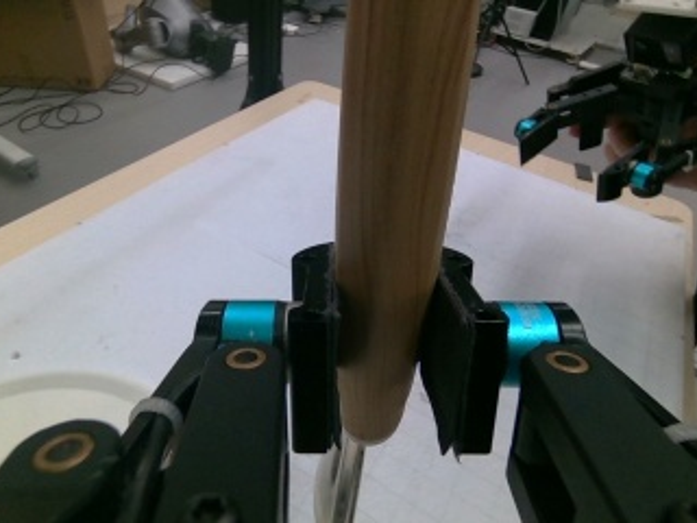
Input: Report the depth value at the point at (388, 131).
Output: 2.8 inches
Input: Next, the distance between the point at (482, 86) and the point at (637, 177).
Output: 104.2 inches
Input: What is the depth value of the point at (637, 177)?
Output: 12.1 inches
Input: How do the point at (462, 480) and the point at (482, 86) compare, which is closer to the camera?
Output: The point at (462, 480)
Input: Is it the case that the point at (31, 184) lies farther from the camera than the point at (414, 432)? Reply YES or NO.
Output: YES
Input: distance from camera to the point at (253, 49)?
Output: 56.4 inches
